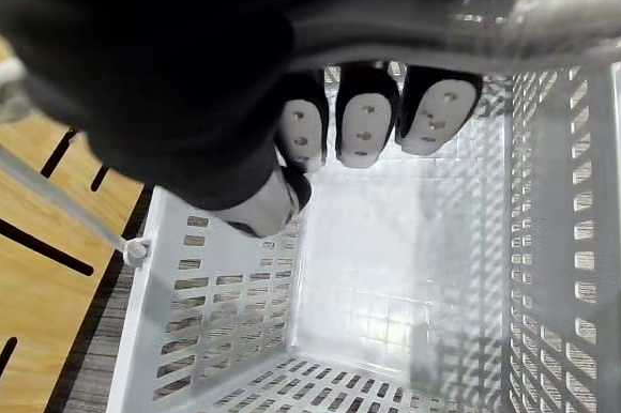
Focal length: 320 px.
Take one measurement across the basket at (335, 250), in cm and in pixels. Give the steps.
Real size ≈ 23.2 cm
Edges: (149, 255), (620, 243)
Size in pixels = √((620 - 149)² + (255 - 243)²) = 471 px
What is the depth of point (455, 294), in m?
0.30
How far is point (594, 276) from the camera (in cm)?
12.5
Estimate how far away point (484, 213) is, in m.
0.31
